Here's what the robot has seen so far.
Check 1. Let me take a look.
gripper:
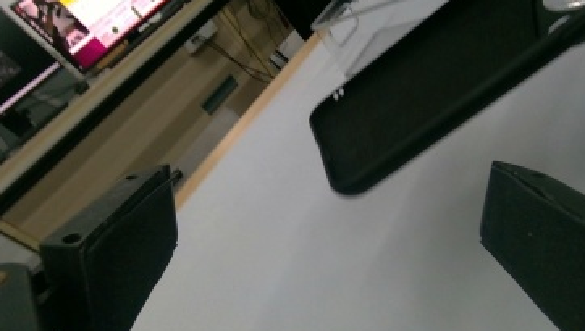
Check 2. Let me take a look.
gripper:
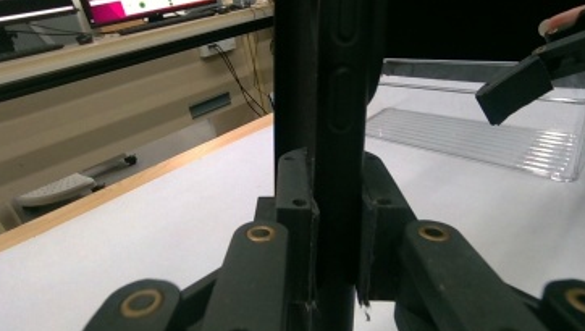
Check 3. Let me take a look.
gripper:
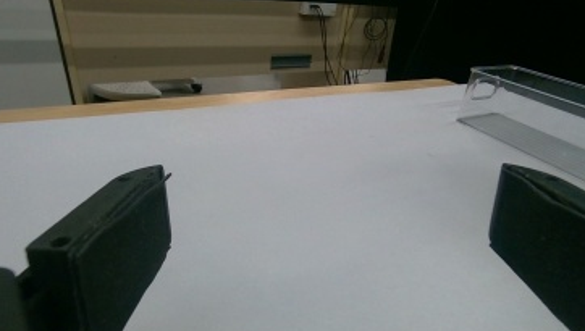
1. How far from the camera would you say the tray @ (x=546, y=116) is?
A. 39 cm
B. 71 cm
A. 39 cm
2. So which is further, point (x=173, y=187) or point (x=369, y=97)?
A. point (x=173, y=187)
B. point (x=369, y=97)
B. point (x=369, y=97)
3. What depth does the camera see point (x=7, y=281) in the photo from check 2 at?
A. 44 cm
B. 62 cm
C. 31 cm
C. 31 cm
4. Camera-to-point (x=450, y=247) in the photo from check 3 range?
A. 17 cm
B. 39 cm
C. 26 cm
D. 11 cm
C. 26 cm
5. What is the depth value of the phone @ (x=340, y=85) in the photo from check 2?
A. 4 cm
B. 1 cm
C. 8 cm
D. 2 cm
C. 8 cm
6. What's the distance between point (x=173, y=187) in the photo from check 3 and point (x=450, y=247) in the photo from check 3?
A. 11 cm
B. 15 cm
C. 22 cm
C. 22 cm
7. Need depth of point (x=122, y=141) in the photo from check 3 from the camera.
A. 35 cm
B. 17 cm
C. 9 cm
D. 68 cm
A. 35 cm
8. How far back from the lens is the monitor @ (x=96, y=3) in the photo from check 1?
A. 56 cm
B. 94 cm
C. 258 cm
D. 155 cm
D. 155 cm
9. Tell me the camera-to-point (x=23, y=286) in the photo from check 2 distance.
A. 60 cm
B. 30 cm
B. 30 cm
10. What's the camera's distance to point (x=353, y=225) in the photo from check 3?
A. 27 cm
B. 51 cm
A. 27 cm
